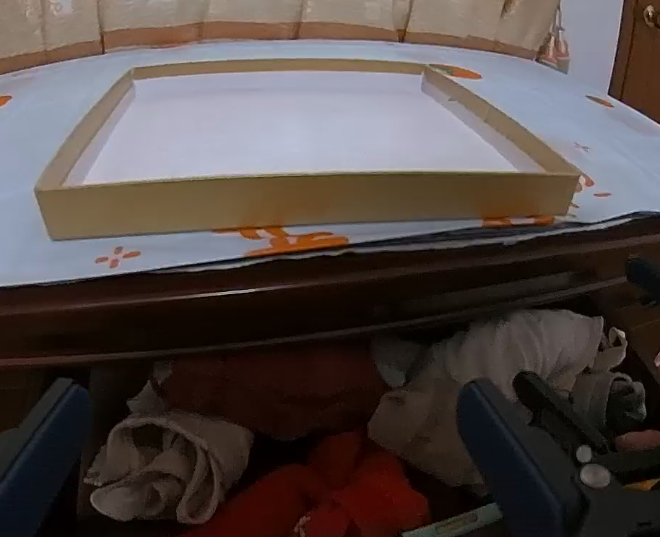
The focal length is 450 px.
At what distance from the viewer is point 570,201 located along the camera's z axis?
237 mm

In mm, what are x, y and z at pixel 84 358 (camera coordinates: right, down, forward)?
(-115, 44, 183)

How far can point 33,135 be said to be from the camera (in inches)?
11.77

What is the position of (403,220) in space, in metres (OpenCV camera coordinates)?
(0.037, -0.024, 0.219)

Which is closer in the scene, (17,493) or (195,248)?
(17,493)

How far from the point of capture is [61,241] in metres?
0.18

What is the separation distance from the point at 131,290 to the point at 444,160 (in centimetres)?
21.7

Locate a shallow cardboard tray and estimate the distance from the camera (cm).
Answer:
(300,204), 20.4 cm

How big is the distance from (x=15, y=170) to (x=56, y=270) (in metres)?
0.15

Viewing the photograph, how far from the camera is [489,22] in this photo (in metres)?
0.69

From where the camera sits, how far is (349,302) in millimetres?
200

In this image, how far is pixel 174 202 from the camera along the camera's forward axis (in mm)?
190

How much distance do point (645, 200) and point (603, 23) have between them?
84.8 centimetres

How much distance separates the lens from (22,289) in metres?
0.16

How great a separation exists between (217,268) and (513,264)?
0.15 meters

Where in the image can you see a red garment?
[336,501]

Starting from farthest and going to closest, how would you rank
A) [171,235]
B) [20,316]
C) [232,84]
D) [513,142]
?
[232,84], [513,142], [171,235], [20,316]

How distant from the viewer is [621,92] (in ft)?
3.06

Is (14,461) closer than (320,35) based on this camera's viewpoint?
Yes
